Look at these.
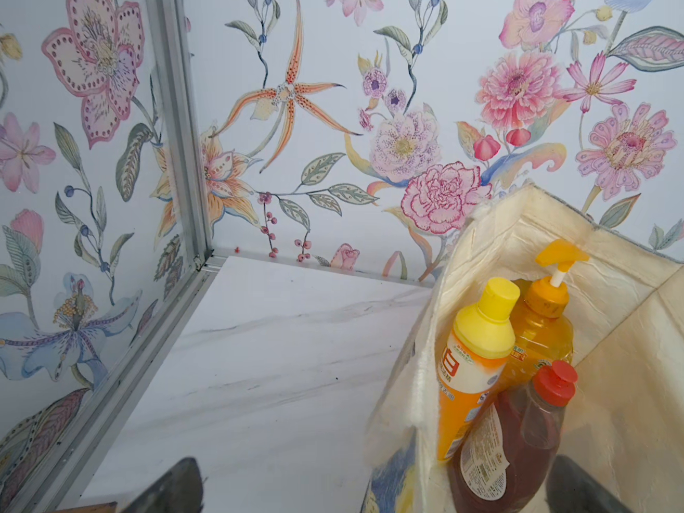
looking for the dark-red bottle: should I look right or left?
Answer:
right
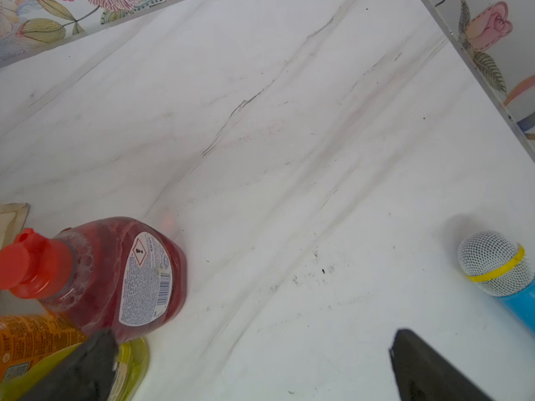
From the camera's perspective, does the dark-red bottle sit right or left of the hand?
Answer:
left
